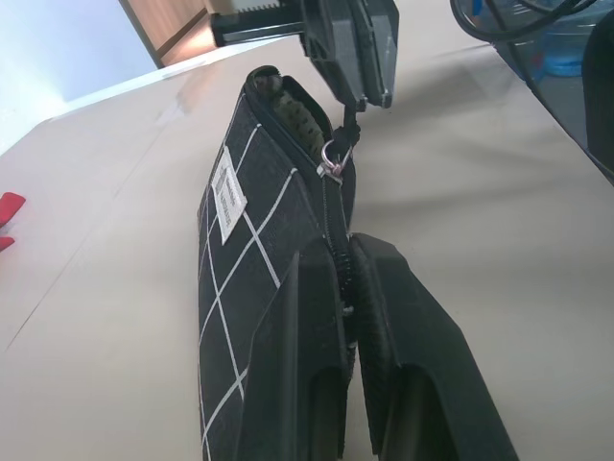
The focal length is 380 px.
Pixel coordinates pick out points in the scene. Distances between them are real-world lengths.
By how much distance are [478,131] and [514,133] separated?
0.082 feet

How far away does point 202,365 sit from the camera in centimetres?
18.5

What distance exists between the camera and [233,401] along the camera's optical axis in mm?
150

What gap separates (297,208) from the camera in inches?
4.93

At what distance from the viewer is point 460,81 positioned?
0.337 meters

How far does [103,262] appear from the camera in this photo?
1.145 feet

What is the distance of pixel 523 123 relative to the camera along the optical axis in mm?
270

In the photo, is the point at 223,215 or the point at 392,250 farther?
the point at 223,215

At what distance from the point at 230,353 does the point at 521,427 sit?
0.121 meters

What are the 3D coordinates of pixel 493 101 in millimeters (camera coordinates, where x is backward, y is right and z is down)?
(-301, 150, -105)

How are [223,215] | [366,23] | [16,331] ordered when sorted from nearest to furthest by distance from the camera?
[366,23] → [223,215] → [16,331]

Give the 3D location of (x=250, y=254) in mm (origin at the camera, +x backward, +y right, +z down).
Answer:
(-158, -23, 10)

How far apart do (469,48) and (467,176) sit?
0.200 m

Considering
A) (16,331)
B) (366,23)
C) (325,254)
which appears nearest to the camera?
(325,254)

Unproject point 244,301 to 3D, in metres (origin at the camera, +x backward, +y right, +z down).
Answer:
(-0.156, -0.026, 0.029)

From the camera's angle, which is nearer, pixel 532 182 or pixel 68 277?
pixel 532 182

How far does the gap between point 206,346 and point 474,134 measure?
23.5 centimetres

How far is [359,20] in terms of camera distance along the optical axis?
0.401 ft

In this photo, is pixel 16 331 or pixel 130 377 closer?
pixel 130 377

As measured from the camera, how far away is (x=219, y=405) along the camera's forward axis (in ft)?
0.525

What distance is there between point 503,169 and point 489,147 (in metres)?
0.027

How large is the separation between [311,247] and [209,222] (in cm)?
15.0

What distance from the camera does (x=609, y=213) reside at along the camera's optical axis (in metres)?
0.196
